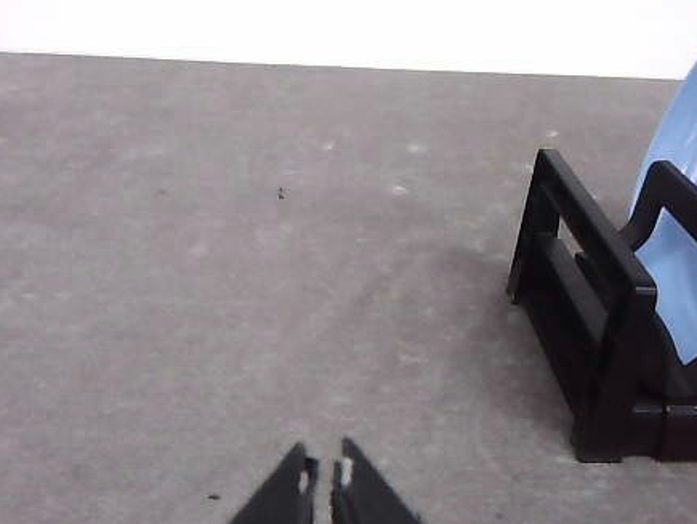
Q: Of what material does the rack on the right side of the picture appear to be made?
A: Black plastic
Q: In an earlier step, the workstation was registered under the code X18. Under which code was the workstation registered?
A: X18
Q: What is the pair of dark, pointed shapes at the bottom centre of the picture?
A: They are the fingers of the gripper.
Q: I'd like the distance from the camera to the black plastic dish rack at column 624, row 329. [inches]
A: 9.8
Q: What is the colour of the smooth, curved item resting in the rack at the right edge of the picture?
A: The item is light blue.
